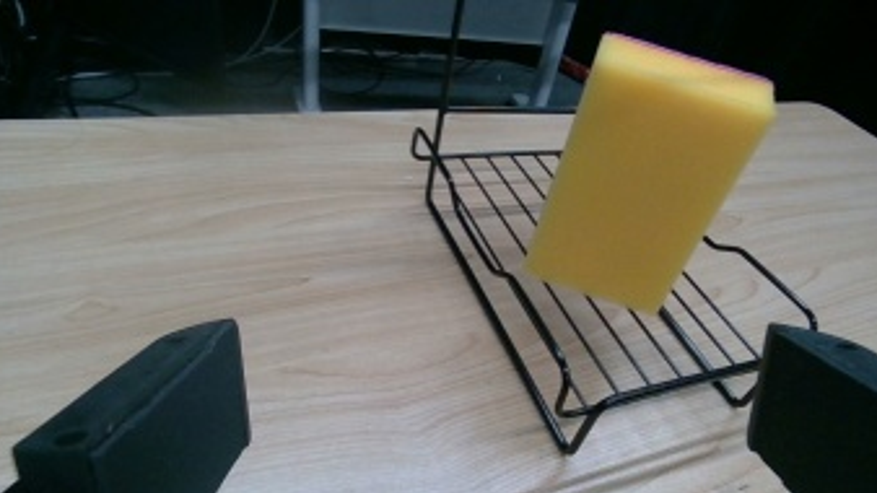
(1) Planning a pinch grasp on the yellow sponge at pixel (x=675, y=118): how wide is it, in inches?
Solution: 2.6 in
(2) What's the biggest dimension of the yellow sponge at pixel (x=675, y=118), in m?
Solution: 0.109 m
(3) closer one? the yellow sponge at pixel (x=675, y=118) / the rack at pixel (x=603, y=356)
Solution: the yellow sponge
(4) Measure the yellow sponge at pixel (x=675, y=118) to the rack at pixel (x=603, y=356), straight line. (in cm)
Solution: 13.4 cm
